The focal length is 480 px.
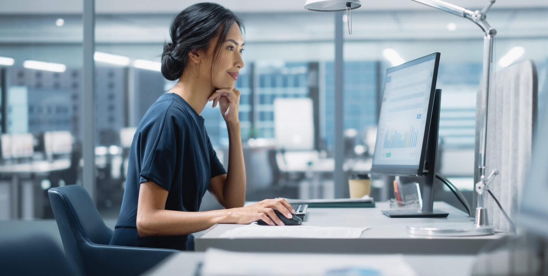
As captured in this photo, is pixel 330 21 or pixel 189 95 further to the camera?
pixel 330 21

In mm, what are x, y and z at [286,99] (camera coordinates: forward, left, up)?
(3663, -95, 293)

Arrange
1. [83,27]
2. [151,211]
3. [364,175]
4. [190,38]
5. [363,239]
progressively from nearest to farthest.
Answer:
[363,239]
[151,211]
[190,38]
[364,175]
[83,27]

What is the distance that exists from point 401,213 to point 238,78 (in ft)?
7.47

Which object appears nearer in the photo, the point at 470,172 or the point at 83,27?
the point at 470,172

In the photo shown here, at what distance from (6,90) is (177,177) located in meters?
2.98

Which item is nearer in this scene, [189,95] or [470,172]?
[189,95]

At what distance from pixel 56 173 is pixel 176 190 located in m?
2.70

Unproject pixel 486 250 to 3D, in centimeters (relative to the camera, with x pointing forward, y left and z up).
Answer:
(67, -30, -16)

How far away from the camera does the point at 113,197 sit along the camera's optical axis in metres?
3.77

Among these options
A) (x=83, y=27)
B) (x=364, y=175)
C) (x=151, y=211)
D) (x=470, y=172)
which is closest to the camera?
(x=151, y=211)

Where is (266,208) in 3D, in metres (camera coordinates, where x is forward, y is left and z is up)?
(1.41, 0.02, -0.21)

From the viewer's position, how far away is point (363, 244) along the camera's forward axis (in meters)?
1.17

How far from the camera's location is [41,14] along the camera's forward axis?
388 centimetres

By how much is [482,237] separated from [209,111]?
2.67 m

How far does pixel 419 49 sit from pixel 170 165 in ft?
8.41

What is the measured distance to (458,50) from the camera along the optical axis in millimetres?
3487

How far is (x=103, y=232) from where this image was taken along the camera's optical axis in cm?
177

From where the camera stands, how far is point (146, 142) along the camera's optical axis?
151 cm

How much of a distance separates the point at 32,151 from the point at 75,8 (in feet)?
3.85

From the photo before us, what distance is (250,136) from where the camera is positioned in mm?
3655

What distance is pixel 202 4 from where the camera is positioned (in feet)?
5.87

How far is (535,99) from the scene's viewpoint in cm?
122
